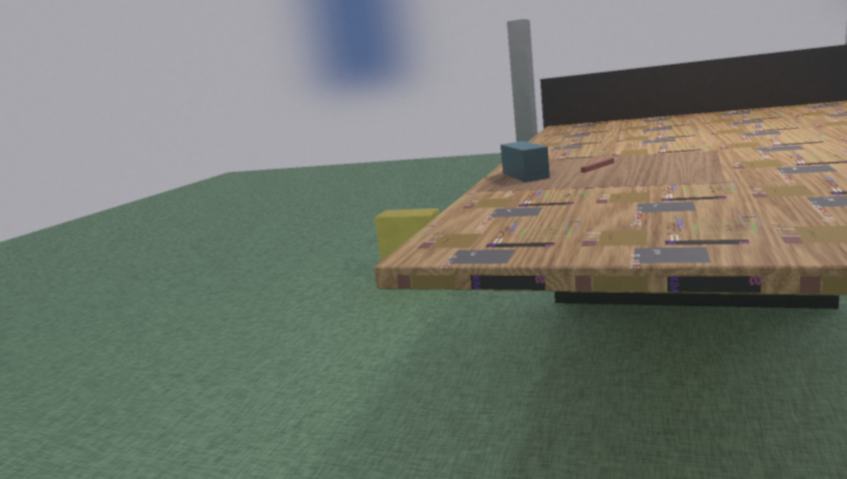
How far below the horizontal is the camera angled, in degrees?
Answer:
16
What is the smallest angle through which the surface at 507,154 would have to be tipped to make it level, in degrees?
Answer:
90
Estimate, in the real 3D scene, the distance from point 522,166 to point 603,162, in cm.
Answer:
17.8
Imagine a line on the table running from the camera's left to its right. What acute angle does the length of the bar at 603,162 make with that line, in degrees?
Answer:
41
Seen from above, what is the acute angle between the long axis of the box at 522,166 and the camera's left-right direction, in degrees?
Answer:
77
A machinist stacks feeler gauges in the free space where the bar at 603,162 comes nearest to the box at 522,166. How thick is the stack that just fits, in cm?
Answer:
6.6
